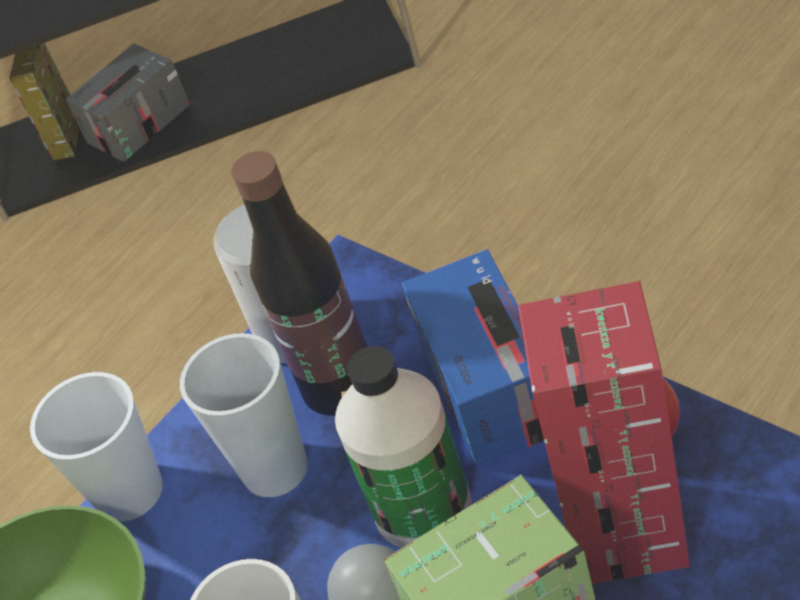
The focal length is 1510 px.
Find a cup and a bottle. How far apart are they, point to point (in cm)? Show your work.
Cup: pixel (252, 427), depth ≈ 102.4 cm
Bottle: pixel (400, 447), depth ≈ 95.6 cm
Offset across the image ≈ 10.0 cm
Depth offset = 102.4 − 95.6 = 6.8 cm
Distance = √(offset across the image² + depth offset²) = √(10.0² + 6.8²) = 12.1 cm
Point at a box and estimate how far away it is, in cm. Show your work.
Position in the image: (477, 354)
Opposite edges: (445, 265), (519, 450)
Size in pixels = √((519 − 445)² + (450 − 265)²) = 199 px
Physical size ≈ 14.6 cm
Distance = focal length × physical size / size in pixels = 1510 × 14.6 / 199 = 110.8 cm
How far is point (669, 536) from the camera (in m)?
0.96
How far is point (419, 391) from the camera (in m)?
0.97
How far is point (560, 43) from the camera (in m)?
2.30
